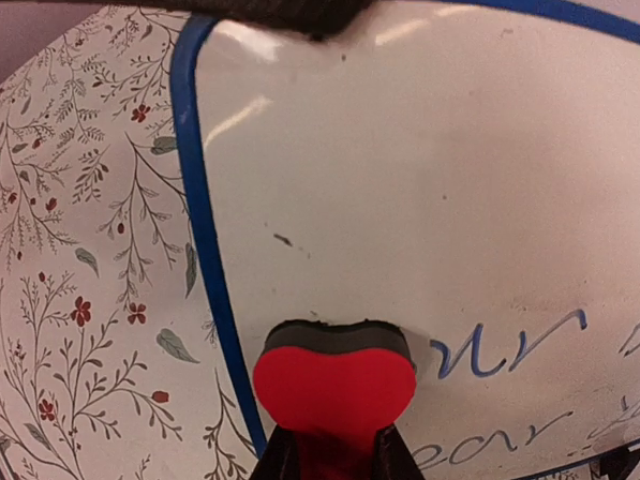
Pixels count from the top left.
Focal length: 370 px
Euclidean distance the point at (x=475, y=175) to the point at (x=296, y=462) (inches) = 3
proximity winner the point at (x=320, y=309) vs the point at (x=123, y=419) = point at (x=320, y=309)
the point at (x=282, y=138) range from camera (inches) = 3
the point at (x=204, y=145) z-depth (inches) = 3
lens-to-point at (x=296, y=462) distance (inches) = 3
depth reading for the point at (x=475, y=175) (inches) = 3
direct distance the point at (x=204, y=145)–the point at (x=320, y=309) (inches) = 2
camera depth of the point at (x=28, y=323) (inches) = 8
